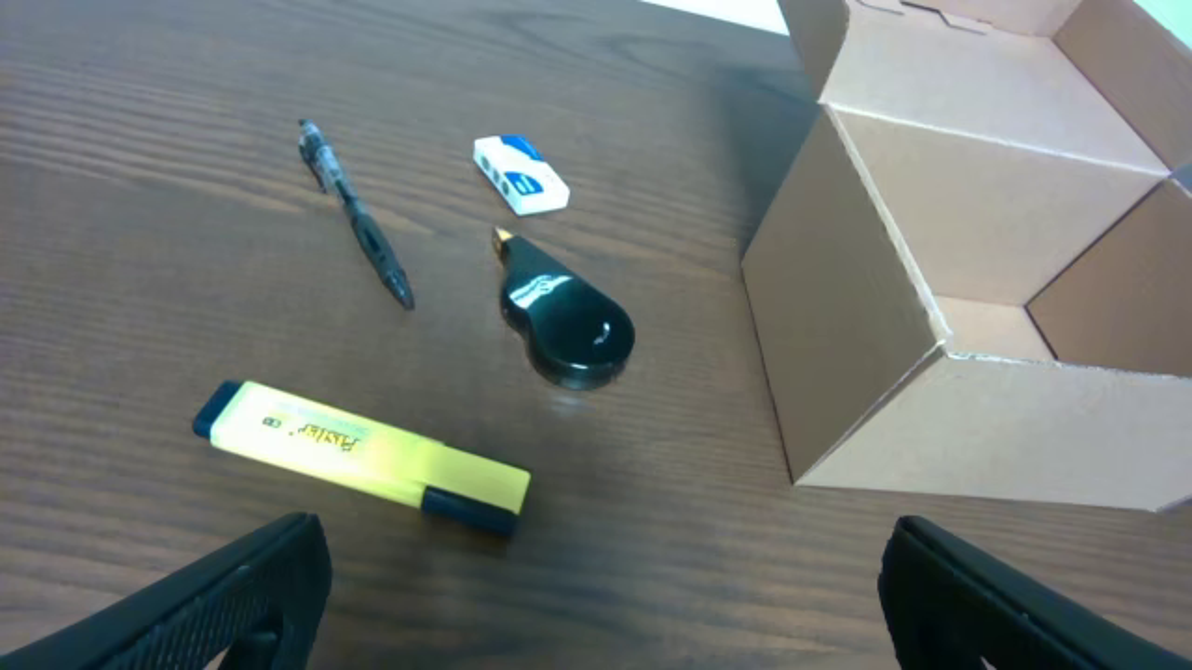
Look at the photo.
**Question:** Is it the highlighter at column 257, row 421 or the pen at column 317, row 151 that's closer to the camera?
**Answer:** The closer one is the highlighter.

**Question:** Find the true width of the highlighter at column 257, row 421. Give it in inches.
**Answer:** That'd be about 0.9 inches.

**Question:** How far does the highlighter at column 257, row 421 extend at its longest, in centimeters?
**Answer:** I make the highlighter at column 257, row 421 about 11.5 centimeters.

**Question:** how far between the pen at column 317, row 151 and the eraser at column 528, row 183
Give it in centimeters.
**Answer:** The distance is about 10.8 centimeters.

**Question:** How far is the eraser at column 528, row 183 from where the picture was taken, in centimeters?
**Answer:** Somewhere near 31.5 centimeters.

